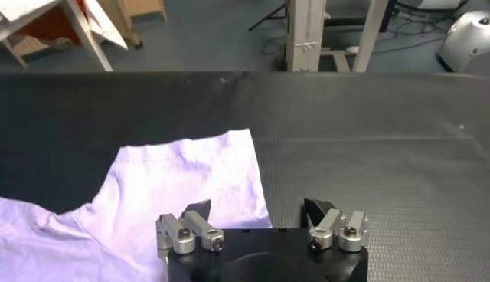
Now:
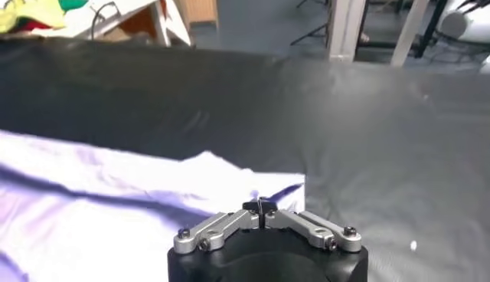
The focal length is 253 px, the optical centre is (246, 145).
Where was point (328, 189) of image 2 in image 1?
out of view
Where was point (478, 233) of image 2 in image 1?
out of view
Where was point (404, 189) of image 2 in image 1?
out of view
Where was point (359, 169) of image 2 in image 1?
out of view
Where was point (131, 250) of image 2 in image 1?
out of view
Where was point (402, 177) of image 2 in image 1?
out of view
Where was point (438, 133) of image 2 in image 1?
out of view
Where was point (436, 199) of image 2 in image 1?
out of view
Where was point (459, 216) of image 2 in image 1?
out of view
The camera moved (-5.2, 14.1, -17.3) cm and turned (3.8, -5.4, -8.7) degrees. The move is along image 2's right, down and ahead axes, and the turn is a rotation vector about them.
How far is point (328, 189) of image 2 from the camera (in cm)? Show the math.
Match in image 1: out of view, so can't triangulate
Estimated depth ≈ 28.9 cm
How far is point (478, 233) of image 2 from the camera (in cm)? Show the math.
Match in image 1: out of view, so can't triangulate
Estimated depth ≈ 24.5 cm
